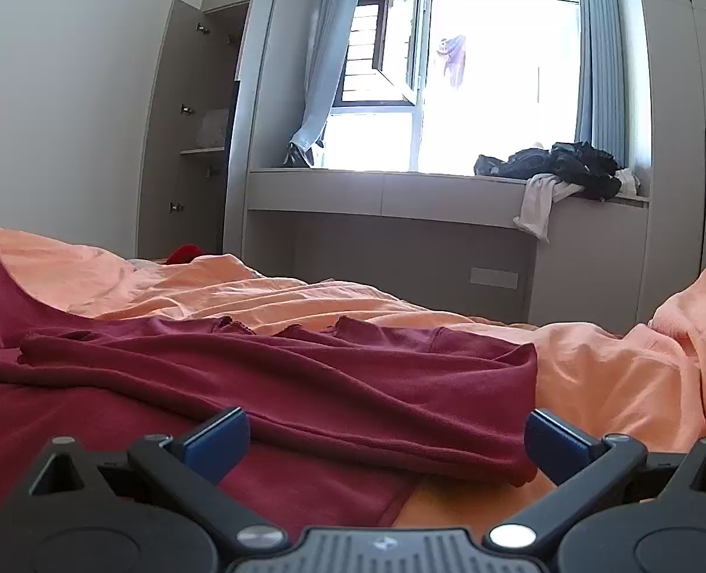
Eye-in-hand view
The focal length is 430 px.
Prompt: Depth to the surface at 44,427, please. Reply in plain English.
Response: Approximately 0.5 feet.

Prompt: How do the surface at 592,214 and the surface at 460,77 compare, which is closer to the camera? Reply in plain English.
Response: The nearer one is the surface at 592,214.

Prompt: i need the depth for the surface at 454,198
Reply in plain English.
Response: 5.7 feet.

